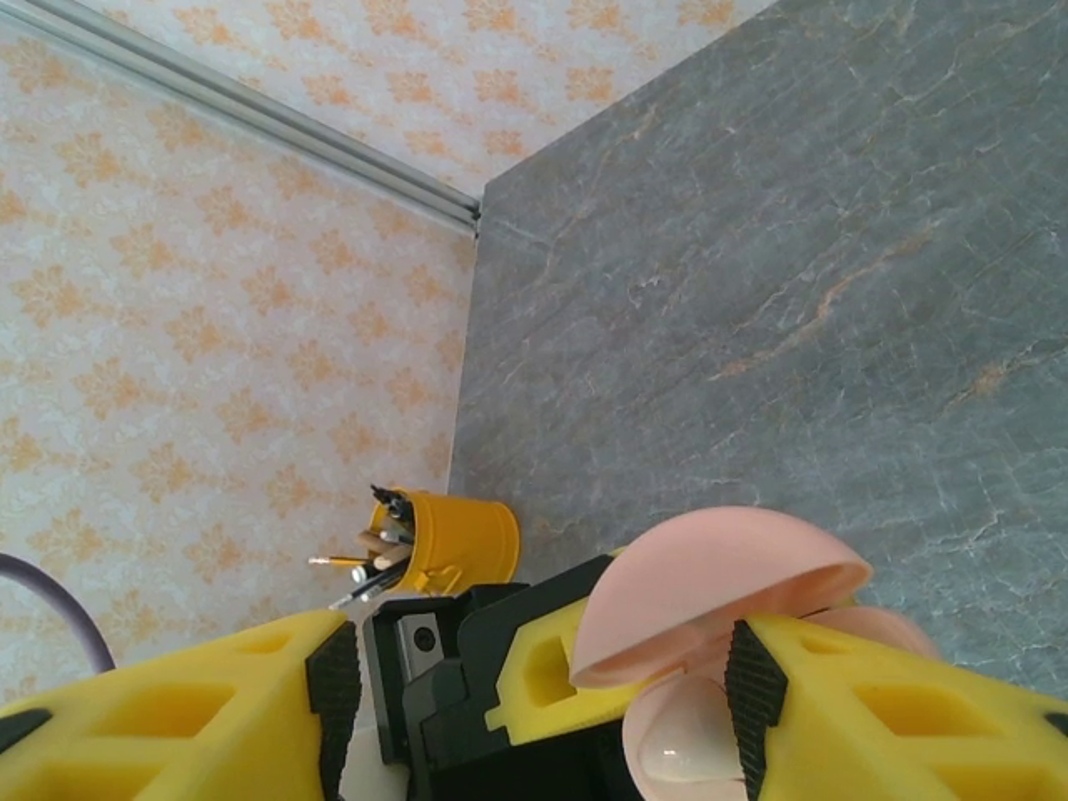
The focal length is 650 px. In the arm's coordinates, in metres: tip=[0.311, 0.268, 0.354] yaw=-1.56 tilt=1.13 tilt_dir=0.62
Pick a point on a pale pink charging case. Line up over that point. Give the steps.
Pale pink charging case: at (664, 604)
Going straight down, the gripper lands at: (588, 641)
Offset right in the picture ≈ 0.014 m
Offset up in the picture ≈ 0.005 m
Picture right, in the arm's axes = (cos(yaw), sin(yaw)) = (cos(-1.56), sin(-1.56)) = (0.011, -1.000)
Picture up, in the arm's axes = (-sin(yaw), cos(yaw)) = (1.000, 0.011)
Move = offset right × picture right + offset up × picture up = 0.014 × (0.011, -1.000) + 0.005 × (1.000, 0.011) = (0.005, -0.014) m
Target = tip + move = (0.311, 0.268) + (0.005, -0.014) = (0.316, 0.254) m
Distance to move = √(0.005² + (-0.014)²) = 0.015 m
Lined up already (within 0.02 m)? 0.015 < 0.02, so yes
